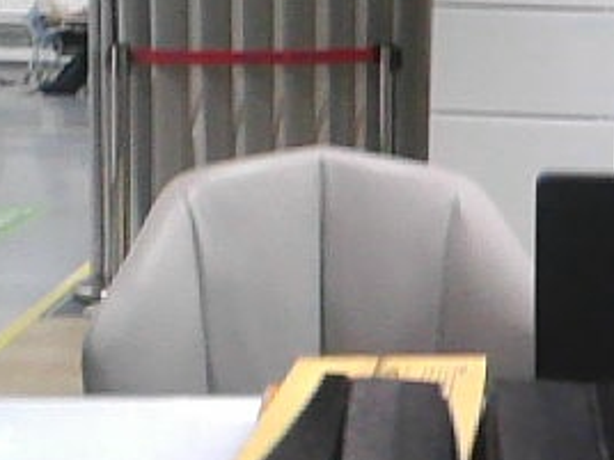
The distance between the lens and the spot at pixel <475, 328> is 117.5 centimetres.
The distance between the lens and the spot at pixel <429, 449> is 10.4 centimetres.
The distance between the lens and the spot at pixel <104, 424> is 92.8 centimetres.
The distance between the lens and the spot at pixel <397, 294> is 123.1 centimetres.
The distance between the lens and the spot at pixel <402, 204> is 123.8 centimetres.
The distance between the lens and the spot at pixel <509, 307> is 115.2 centimetres.
